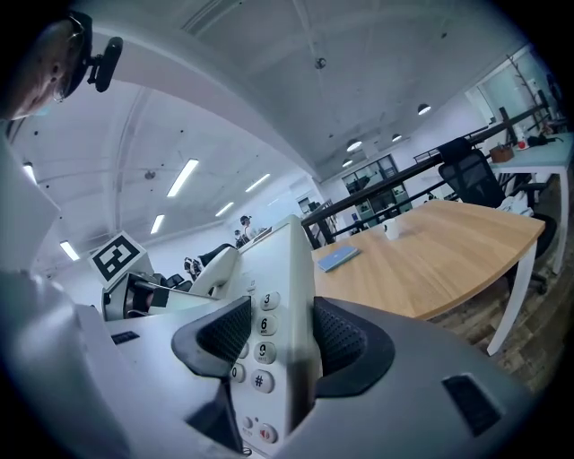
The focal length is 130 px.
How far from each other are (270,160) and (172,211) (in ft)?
13.25

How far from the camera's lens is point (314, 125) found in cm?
332.5

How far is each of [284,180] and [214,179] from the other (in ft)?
8.60

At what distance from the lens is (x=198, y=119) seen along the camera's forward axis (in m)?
1.91

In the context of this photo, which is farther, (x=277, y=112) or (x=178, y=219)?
(x=178, y=219)

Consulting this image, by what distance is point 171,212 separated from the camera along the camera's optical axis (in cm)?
410.4

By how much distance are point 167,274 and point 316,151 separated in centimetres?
709.3

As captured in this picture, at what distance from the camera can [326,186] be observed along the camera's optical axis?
6.12m

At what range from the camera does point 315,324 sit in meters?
0.09

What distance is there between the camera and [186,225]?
16.080 feet

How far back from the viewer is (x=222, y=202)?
5577mm

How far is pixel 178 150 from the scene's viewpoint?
2259 millimetres

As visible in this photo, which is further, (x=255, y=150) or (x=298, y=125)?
(x=255, y=150)

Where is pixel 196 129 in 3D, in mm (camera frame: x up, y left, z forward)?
(2078, 1825, 2099)

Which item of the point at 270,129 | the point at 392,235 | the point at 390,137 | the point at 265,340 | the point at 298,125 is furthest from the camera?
the point at 390,137

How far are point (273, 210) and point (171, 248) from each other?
13.942 ft

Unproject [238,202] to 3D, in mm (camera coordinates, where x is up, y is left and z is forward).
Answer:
(1277, 2135, 5802)
